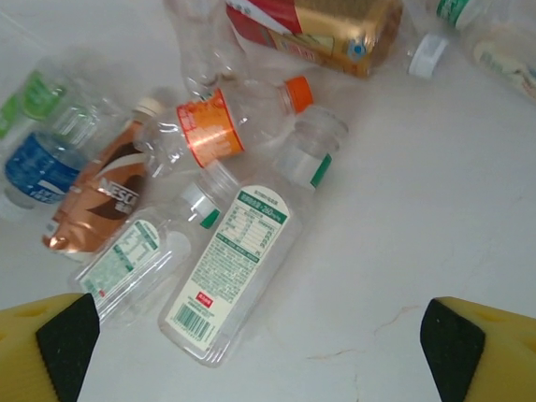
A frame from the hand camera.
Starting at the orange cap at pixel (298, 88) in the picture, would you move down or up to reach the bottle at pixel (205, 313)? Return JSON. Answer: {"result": "down"}
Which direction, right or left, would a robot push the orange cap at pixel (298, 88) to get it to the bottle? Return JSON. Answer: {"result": "left"}
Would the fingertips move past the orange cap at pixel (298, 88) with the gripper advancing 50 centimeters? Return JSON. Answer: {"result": true}
